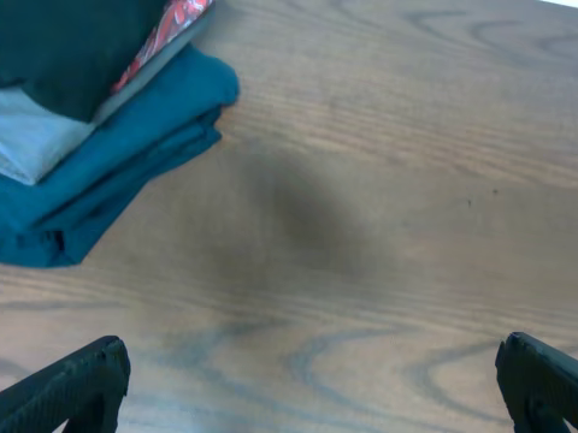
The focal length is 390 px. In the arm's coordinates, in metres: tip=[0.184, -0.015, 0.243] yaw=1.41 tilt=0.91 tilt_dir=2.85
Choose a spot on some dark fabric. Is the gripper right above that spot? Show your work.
Dark fabric: at (51, 47)
Going straight down, the gripper lands at: (259, 387)
Gap right in the picture ~ -0.154 m
Gap up in the picture ~ 0.193 m
Picture right, in the arm's axes = (cos(yaw), sin(yaw)) = (cos(1.41), sin(1.41)) = (0.160, 0.987)
Picture up, in the arm's axes = (-sin(yaw), cos(yaw)) = (-0.987, 0.160)
Move = gap right * picture right + gap up * picture up = -0.154 * (0.160, 0.987) + 0.193 * (-0.987, 0.160) = (-0.215, -0.121) m
New position = tip + move = (0.184, -0.015) + (-0.215, -0.121) = (-0.031, -0.136) m
Length of the move = sqrt((-0.215)**2 + (-0.121)**2) = 0.247 m
Lined up (within 0.02 m)? 0.247 >= 0.02, so no
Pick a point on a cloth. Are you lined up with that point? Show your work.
Cloth: at (3, 221)
Going straight down, the gripper lands at: (259, 387)
Gap right in the picture ~ -0.216 m
Gap up in the picture ~ 0.117 m
Picture right, in the arm's axes = (cos(yaw), sin(yaw)) = (cos(1.41), sin(1.41)) = (0.160, 0.987)
Picture up, in the arm's axes = (-sin(yaw), cos(yaw)) = (-0.987, 0.160)
Move = gap right * picture right + gap up * picture up = -0.216 * (0.160, 0.987) + 0.117 * (-0.987, 0.160) = (-0.150, -0.194) m
New position = tip + move = (0.184, -0.015) + (-0.150, -0.194) = (0.034, -0.209) m
Length of the move = sqrt((-0.150)**2 + (-0.194)**2) = 0.245 m
Lined up (within 0.02 m)? 0.245 >= 0.02, so no
